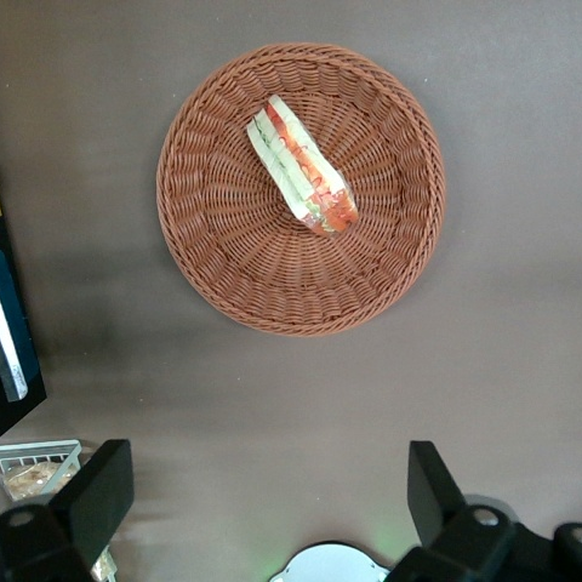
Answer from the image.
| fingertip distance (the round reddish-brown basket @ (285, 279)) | 15.3 inches |
